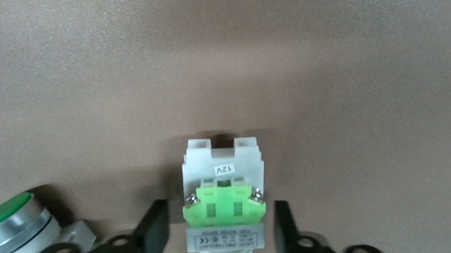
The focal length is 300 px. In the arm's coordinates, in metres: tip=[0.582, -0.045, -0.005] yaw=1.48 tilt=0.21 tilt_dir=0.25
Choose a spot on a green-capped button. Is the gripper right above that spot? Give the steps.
Green-capped button: pixel (10, 207)
Going straight down, the gripper lands at: (220, 225)
Error right in the image ≈ -0.099 m
Error up in the image ≈ 0.026 m
Image right, in the arm's axes = (cos(yaw), sin(yaw)) = (cos(1.48), sin(1.48)) = (0.091, 0.996)
Image up, in the arm's axes = (-sin(yaw), cos(yaw)) = (-0.996, 0.091)
Move = error right × image right + error up × image up = -0.099 × (0.091, 0.996) + 0.026 × (-0.996, 0.091) = (-0.035, -0.096) m
New position = tip + move = (0.582, -0.045) + (-0.035, -0.096) = (0.547, -0.141) m
Length of the move = √((-0.035)² + (-0.096)²) = 0.102 m
Lined up (within 0.02 m)? 0.102 ≥ 0.02, so no
